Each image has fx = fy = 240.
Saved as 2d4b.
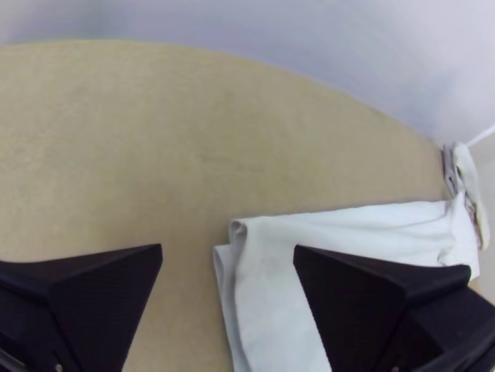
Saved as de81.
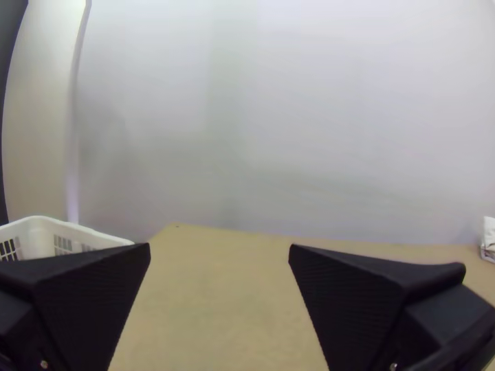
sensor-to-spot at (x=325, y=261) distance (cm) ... 8
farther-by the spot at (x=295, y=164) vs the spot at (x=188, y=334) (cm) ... 40
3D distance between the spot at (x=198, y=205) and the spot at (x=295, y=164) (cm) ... 29
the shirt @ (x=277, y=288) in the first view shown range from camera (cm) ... 17
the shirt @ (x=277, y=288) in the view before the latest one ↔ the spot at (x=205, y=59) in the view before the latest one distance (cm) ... 23
